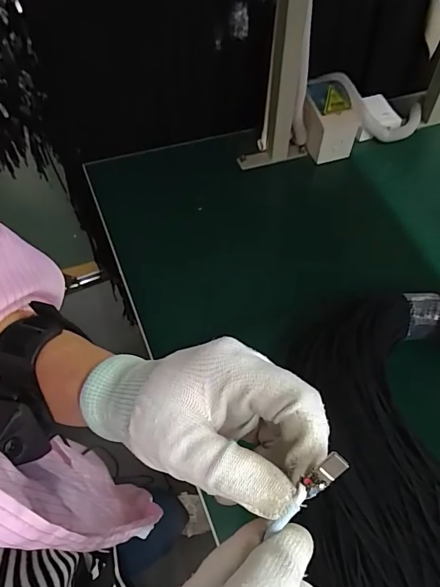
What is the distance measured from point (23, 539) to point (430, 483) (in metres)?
0.441

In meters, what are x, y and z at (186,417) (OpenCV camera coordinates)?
(-0.014, 0.055, 0.166)

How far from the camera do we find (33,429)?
22.2 centimetres

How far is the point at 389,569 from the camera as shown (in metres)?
0.372

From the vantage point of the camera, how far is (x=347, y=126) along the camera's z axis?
820 millimetres

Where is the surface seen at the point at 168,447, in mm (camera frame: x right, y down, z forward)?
(-21, 66, 161)

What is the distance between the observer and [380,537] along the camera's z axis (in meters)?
0.396

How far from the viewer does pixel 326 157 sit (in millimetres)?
842

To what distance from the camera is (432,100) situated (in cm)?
91.6

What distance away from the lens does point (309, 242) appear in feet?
2.451

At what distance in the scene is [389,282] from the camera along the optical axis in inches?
28.99

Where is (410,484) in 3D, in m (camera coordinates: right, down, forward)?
(0.219, 0.222, 0.424)

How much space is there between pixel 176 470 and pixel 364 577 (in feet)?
1.128

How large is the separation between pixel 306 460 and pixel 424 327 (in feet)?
1.590

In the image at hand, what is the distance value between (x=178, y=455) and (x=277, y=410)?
4.4cm

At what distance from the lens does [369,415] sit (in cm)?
46.1
